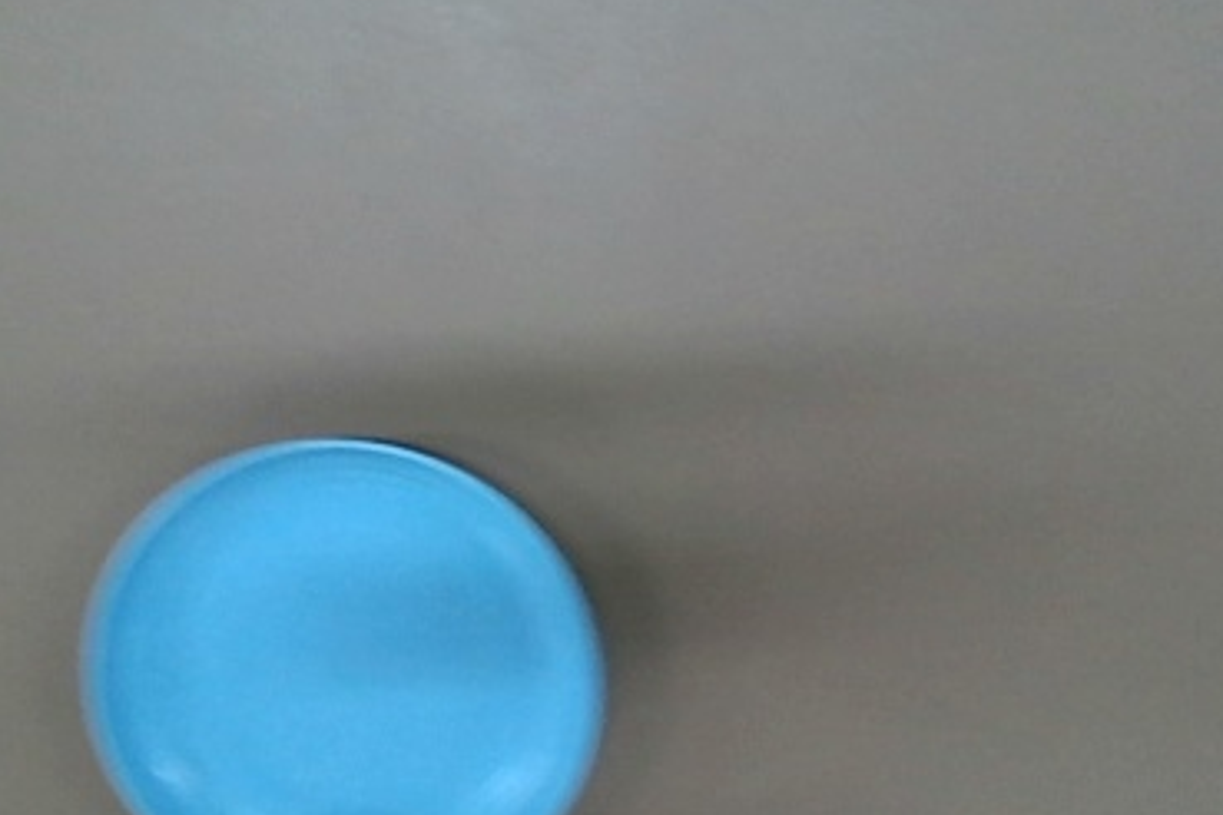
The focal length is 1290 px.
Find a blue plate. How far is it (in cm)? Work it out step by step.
Location: (346, 677)
Edges: (84, 679), (601, 679)
Span in the image = 601 - 84 = 517 px
Physical span: about 20.0 cm
Distance = focal length * physical span / span in the image = 1290 * 20.0 / 517 = 49.9 cm
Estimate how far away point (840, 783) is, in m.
0.53
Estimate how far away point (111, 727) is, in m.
0.50
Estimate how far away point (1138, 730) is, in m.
0.52
